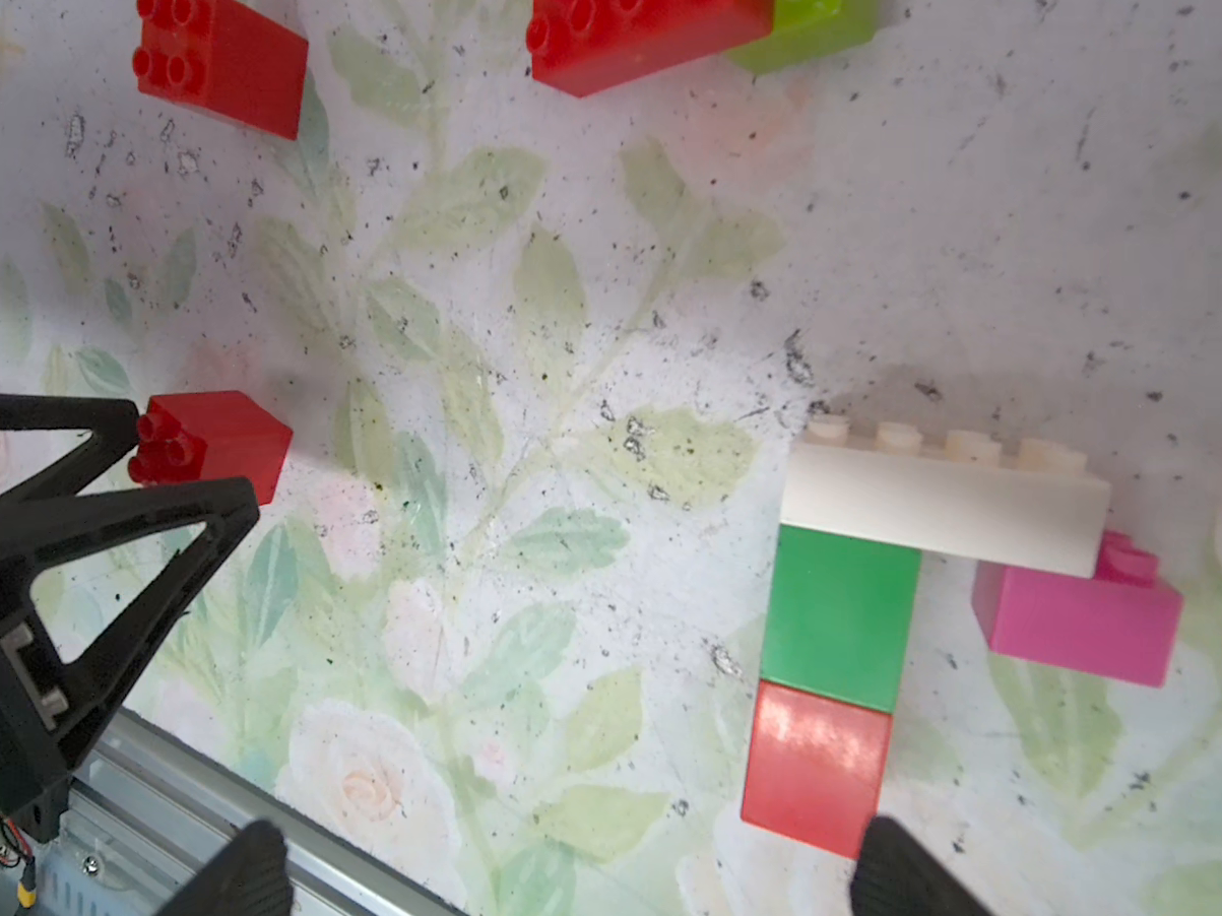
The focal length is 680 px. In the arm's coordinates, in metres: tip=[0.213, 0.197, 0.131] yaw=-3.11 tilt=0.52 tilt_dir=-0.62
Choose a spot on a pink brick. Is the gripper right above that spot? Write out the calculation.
Pink brick: at (1098, 625)
Going straight down, the gripper lands at: (740, 581)
Error right in the picture ≈ 0.079 m
Error up in the picture ≈ 0.011 m, after correcting for the viewing angle (in raw pixels, the point is below the landing spot)
Picture right, in the arm's axes = (cos(yaw), sin(yaw)) = (cos(-3.11), sin(-3.11)) = (-1.000, -0.032)
Picture up, in the arm's axes = (-sin(yaw), cos(yaw)) = (0.032, -1.000)
Move = error right × picture right + error up × picture up = 0.079 × (-1.000, -0.032) + 0.011 × (0.032, -1.000) = (-0.079, -0.014) m
Goal = tip + move = (0.213, 0.197) + (-0.079, -0.014) = (0.134, 0.183) m
Distance to move = √((-0.079)² + (-0.014)²) = 0.080 m
Lined up (within 0.02 m)? 0.080 ≥ 0.02, so no
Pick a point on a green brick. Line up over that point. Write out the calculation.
Green brick: at (841, 582)
Going straight down, the gripper lands at: (740, 581)
Error right in the picture ≈ 0.028 m
Error up in the picture ≈ 0.013 m
Picture right, in the arm's axes = (cos(yaw), sin(yaw)) = (cos(-3.11), sin(-3.11)) = (-1.000, -0.032)
Picture up, in the arm's axes = (-sin(yaw), cos(yaw)) = (0.032, -1.000)
Move = error right × picture right + error up × picture up = 0.028 × (-1.000, -0.032) + 0.013 × (0.032, -1.000) = (-0.028, -0.014) m
Goal = tip + move = (0.213, 0.197) + (-0.028, -0.014) = (0.185, 0.183) m
Distance to move = √((-0.028)² + (-0.014)²) = 0.031 m
Lined up before the move (within 0.02 m)? 0.031 ≥ 0.02, so no
